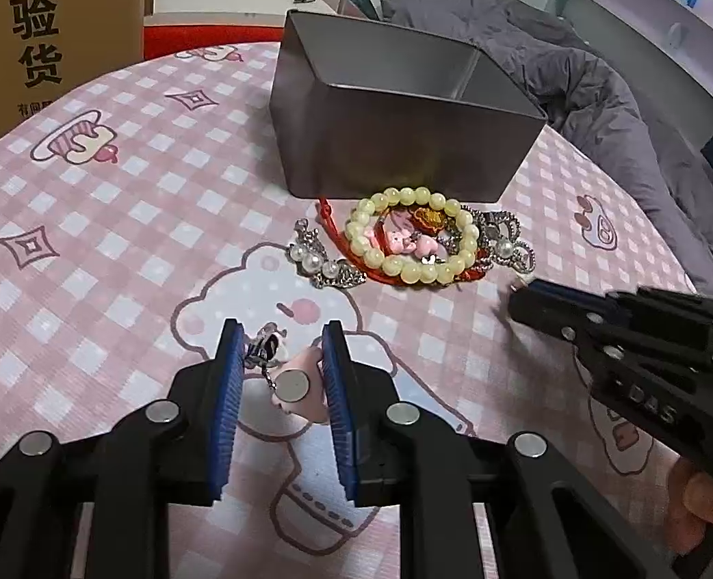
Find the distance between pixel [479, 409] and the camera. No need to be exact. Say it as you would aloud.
Seventeen centimetres
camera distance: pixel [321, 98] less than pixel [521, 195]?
Yes
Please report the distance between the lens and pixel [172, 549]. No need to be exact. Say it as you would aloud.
Eleven centimetres
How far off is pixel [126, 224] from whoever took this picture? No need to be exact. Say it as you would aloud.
Seventeen centimetres
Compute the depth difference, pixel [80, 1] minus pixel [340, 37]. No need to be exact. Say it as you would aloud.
Thirty-one centimetres
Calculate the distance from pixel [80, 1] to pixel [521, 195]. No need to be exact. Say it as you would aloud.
Eighty-four centimetres
